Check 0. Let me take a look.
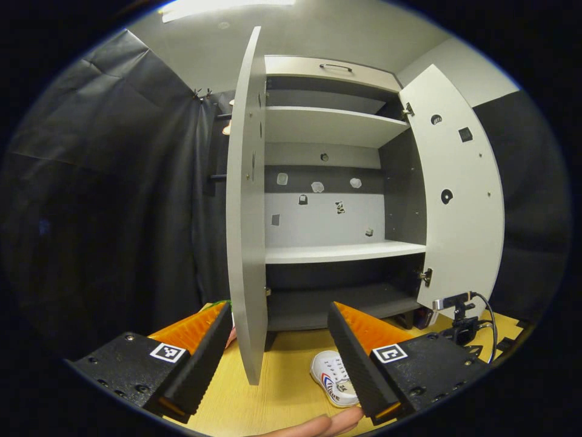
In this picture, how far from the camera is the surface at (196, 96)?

84.4 cm.

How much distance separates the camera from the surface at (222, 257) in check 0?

86.5 cm.

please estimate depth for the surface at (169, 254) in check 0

70.3 cm.

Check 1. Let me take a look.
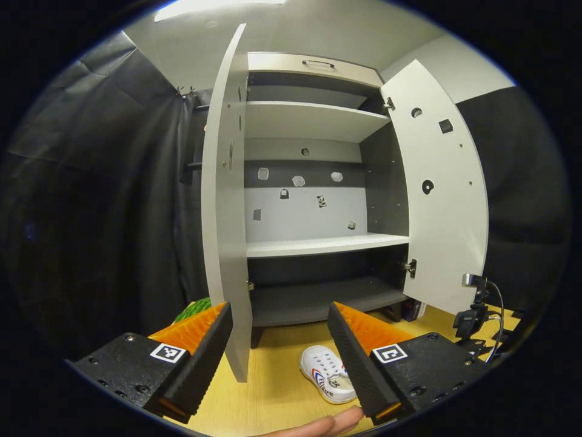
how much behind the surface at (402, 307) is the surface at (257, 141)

19.6 cm.

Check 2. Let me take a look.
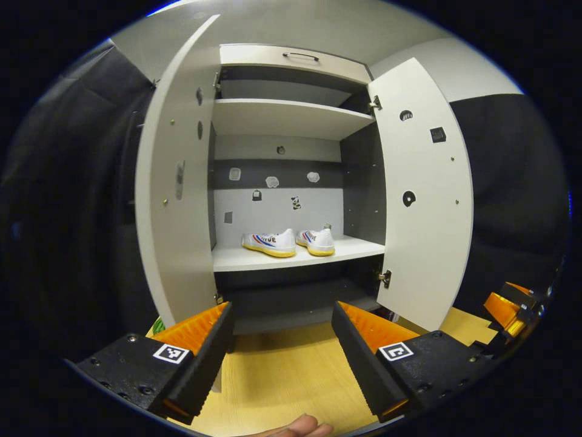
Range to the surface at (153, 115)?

11.8 cm.

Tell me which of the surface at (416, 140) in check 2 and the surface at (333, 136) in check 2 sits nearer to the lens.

The surface at (416, 140) in check 2.

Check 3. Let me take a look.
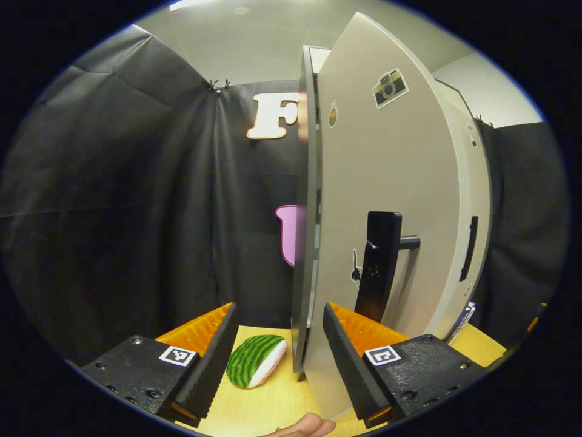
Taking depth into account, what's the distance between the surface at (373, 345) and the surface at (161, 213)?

63.7 cm.

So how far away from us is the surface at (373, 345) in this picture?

7.5 cm.

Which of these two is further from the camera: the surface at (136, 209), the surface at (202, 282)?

The surface at (202, 282).

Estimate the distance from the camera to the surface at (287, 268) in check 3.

80.6 cm.

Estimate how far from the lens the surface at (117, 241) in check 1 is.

45.8 cm.

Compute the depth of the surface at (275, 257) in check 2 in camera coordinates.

45.6 cm.

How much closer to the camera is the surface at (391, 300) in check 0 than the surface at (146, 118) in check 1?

8.2 cm.

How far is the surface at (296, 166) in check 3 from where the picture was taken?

75.3 cm.

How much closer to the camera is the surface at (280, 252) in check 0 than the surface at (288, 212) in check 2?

19.7 cm.

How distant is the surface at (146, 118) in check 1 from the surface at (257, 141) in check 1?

53.5 cm.

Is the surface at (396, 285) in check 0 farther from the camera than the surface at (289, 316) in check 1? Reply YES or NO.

YES.

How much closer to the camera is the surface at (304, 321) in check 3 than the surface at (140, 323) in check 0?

10.8 cm.

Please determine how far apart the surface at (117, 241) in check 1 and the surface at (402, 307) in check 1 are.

96.4 cm.

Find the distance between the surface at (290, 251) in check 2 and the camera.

44.6 cm.

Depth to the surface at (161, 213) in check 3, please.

51.4 cm.

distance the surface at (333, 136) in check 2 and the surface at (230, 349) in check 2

86.5 cm.

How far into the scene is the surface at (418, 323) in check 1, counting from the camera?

41.5 cm.

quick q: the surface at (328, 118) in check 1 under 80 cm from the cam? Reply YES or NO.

YES.

